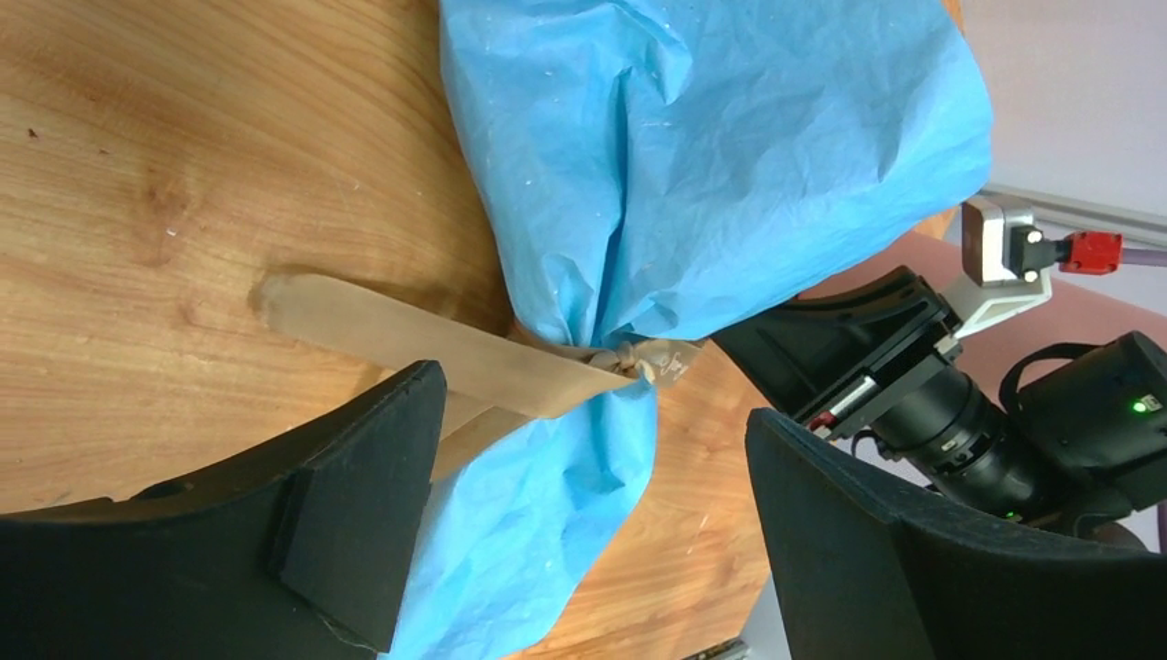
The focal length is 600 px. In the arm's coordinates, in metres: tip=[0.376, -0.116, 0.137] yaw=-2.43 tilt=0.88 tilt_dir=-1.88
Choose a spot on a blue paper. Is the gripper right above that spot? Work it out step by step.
Blue paper: at (714, 143)
Spot straight below the gripper: (362, 278)
Offset right in the picture ~ 0.099 m
Offset up in the picture ~ 0.051 m
Picture right, in the arm's axes = (cos(yaw), sin(yaw)) = (cos(-2.43), sin(-2.43)) = (-0.757, -0.653)
Picture up, in the arm's axes = (-sin(yaw), cos(yaw)) = (0.653, -0.757)
Move = offset right * picture right + offset up * picture up = 0.099 * (-0.757, -0.653) + 0.051 * (0.653, -0.757) = (-0.042, -0.103) m
Goal = tip + move = (0.376, -0.116) + (-0.042, -0.103) = (0.334, -0.219) m
Length of the move = sqrt((-0.042)**2 + (-0.103)**2) = 0.111 m
Lined up (within 0.02 m)? 0.111 >= 0.02, so no
